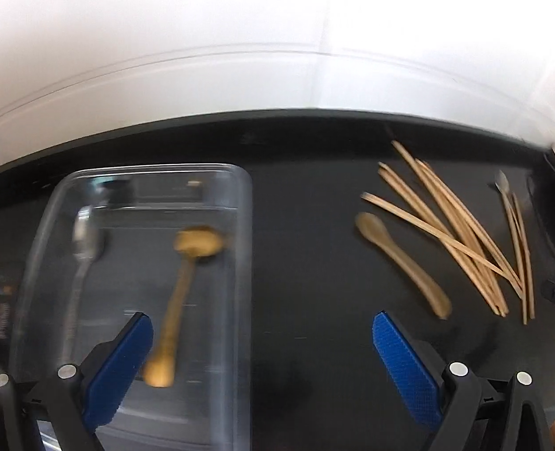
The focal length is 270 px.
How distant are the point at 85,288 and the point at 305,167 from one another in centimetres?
28.5

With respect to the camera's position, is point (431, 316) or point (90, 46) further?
point (431, 316)

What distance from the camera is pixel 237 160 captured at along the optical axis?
32.2 cm

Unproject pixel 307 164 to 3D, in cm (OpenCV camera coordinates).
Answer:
(3.7, -7.6, 33.2)

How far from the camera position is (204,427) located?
0.18 meters

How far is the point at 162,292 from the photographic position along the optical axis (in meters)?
0.23

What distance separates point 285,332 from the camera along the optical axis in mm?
229

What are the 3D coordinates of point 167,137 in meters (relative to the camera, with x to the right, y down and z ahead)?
(-0.127, -0.105, 0.289)

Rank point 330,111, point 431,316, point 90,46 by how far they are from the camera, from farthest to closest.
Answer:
point 330,111 → point 431,316 → point 90,46

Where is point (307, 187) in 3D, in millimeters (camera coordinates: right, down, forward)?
(35, -44, 314)

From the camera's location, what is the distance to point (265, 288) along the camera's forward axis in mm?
248

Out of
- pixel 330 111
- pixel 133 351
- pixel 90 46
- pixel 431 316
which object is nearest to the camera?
pixel 133 351

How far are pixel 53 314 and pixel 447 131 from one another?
1.926 ft

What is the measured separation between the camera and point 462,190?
0.35 metres

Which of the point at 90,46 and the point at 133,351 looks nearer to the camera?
the point at 133,351

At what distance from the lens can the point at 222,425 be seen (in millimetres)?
180

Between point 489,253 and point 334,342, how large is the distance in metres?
0.27

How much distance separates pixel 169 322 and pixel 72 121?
0.25m

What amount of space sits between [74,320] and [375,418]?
304mm

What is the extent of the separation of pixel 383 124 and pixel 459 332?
28.0cm

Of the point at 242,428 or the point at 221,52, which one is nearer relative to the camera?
the point at 242,428

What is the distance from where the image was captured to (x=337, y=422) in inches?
7.45

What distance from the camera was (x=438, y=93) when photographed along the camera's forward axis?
317mm
